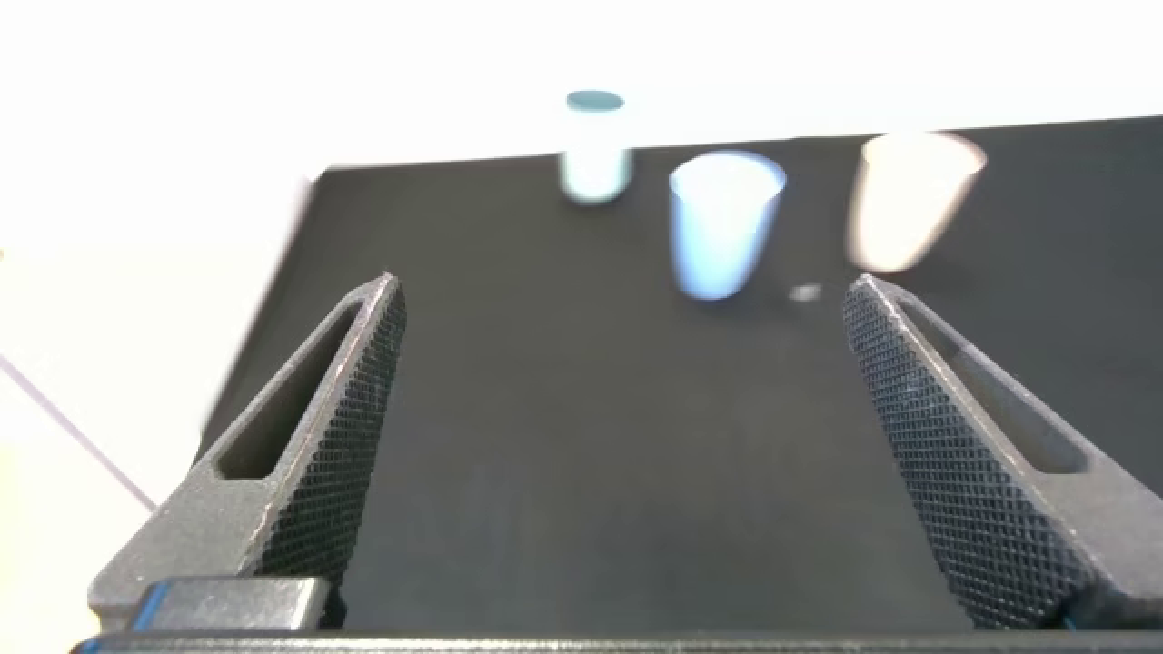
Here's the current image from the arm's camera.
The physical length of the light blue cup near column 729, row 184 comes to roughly 0.120 m.
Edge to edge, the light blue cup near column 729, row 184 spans 0.077 m.
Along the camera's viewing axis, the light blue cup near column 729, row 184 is 0.476 m out.
